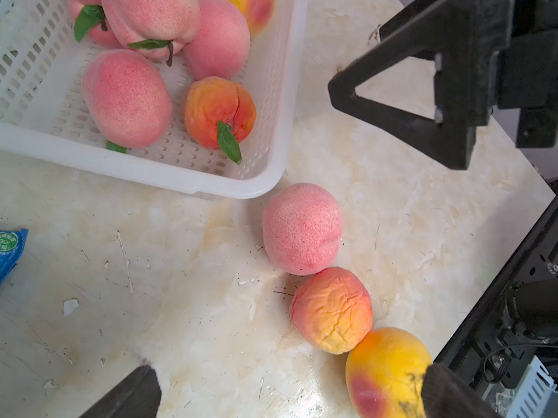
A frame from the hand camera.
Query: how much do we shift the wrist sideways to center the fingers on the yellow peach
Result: right by 8.0 centimeters
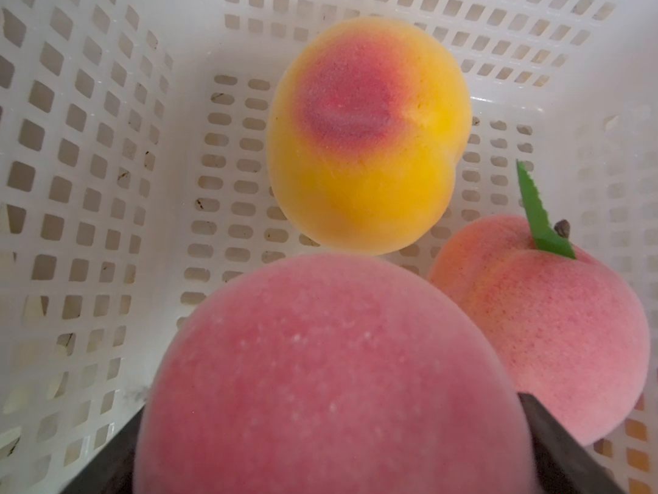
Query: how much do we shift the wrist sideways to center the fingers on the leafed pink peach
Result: right by 6.4 centimeters
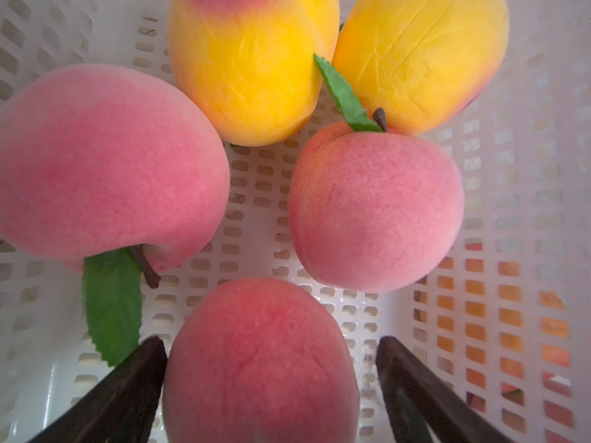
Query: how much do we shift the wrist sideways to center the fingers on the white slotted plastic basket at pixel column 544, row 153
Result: right by 13.0 centimeters
